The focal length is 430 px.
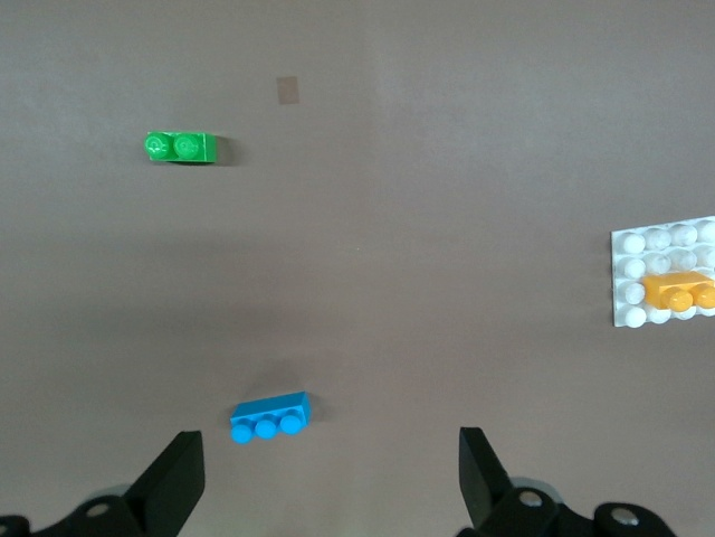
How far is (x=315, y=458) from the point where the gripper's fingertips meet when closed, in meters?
0.490

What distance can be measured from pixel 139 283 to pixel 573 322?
56.5 centimetres

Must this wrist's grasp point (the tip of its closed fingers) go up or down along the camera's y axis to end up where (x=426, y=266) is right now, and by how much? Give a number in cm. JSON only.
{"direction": "up", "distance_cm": 7.0}

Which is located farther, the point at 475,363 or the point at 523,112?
the point at 475,363

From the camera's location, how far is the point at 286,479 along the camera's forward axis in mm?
617

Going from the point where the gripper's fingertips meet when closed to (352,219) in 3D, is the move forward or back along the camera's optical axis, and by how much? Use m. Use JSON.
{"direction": "forward", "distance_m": 0.368}

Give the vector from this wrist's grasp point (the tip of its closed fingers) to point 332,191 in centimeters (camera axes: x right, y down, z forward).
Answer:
(-2.4, -16.1, 36.0)

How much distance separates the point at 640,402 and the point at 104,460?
75.5 centimetres

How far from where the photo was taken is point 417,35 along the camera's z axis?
0.485 m

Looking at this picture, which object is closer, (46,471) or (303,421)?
(303,421)

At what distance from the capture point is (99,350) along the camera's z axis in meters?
0.568

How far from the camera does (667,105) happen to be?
1.655 ft

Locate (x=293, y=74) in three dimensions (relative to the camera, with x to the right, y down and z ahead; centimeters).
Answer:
(-7.8, -22.8, 49.4)

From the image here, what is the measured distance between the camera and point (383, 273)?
21.60 inches

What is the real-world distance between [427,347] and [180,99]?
428 millimetres

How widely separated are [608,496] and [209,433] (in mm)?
583

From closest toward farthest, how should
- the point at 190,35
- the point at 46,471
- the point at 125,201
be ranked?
1. the point at 190,35
2. the point at 125,201
3. the point at 46,471

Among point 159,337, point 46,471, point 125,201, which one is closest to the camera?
point 125,201

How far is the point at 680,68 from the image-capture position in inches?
19.51

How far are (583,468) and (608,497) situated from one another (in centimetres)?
6.5

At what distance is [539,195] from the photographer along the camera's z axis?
52.8cm

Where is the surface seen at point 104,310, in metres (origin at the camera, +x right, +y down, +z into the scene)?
(-0.332, 0.048, 0.556)

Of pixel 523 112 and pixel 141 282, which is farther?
pixel 141 282

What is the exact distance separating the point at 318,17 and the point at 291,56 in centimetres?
5.2

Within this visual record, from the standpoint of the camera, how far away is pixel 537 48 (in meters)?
0.489

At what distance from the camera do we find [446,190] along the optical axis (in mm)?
525

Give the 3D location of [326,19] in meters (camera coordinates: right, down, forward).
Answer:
(-0.038, -0.283, 0.481)
